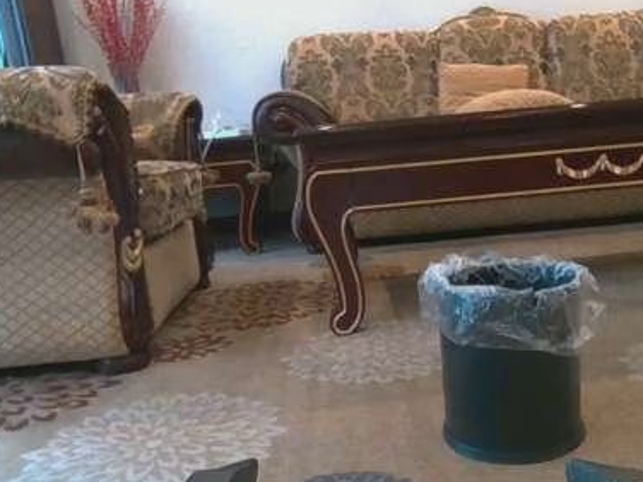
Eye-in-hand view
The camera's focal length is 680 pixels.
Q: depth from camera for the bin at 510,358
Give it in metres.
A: About 0.932 m.
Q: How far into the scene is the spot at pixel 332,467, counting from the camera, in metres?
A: Maybe 1.009 m.
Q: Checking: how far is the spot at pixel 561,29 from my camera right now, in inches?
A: I'd estimate 132.3 in.
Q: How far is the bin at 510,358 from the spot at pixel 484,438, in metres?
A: Approximately 0.139 m.
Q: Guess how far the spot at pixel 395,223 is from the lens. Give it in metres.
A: 2.831 m, roughly.
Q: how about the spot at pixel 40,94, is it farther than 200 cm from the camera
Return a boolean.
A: False
